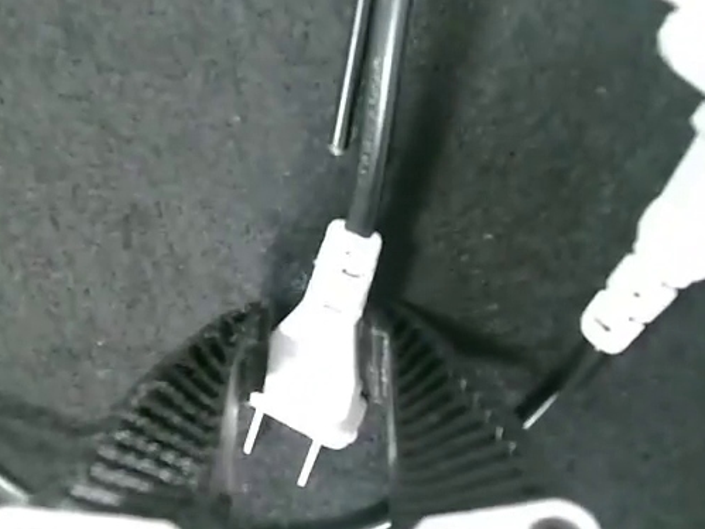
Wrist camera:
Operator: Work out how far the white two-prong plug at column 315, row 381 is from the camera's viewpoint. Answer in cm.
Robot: Estimated at 11.7 centimeters.
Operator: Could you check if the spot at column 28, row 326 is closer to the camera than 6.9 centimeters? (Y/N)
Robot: N
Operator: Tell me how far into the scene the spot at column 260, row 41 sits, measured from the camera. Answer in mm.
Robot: It's about 102 millimeters away.
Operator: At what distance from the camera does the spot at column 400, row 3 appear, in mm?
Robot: Roughly 92 millimeters from the viewpoint.
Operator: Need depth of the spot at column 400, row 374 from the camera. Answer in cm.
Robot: Its depth is about 10.7 centimeters.
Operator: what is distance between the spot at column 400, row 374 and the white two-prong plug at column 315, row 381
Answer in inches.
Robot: Around 0.7 inches.
